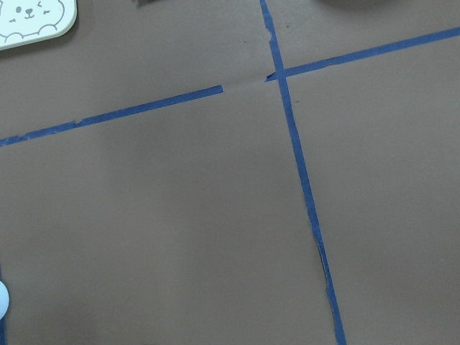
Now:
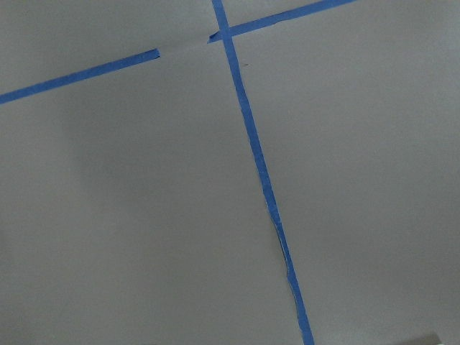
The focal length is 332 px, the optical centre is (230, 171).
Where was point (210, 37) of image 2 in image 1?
[267, 76]
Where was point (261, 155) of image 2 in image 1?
[307, 180]
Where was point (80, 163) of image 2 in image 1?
[150, 178]
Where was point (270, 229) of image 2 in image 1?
[312, 247]
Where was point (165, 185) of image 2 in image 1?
[221, 201]
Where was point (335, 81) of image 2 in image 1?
[376, 119]
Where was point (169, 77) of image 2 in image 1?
[230, 109]
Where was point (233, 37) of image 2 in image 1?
[287, 78]
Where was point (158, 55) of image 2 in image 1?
[221, 90]
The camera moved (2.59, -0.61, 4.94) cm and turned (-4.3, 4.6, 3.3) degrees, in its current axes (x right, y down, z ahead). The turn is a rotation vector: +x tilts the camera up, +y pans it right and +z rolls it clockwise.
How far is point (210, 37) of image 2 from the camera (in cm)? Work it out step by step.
Same point in image 1: (267, 76)
Lens distortion: small
With the camera's turn undone = (267, 76) rotated by (4.3, -4.6, -3.3) degrees = (234, 48)
Shift in x = 234 − 210 = 24 px
Pixels from centre = 234 − 230 = 4 px
Depth = (focal length × move right − pixels from centre × move ahead) ÷ shift = (332 × 2.59 − 4 × 4.94) ÷ 24 = (859.88 − 19.76) ÷ 24 = 840.12 ÷ 24 = 35.0 cm
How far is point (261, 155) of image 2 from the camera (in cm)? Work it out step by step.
Same point in image 1: (307, 180)
Lens distortion: small
With the camera's turn undone = (307, 180) rotated by (4.3, -4.6, -3.3) degrees = (279, 151)
Shift in x = 279 − 261 = 18 px
Pixels from centre = 279 − 230 = 49 px
Depth = (focal length × move right − pixels from centre × move ahead) ÷ shift = (332 × 2.59 − 49 × 4.94) ÷ 18 = (859.88 − 242.06) ÷ 18 = 617.82 ÷ 18 = 34.3 cm
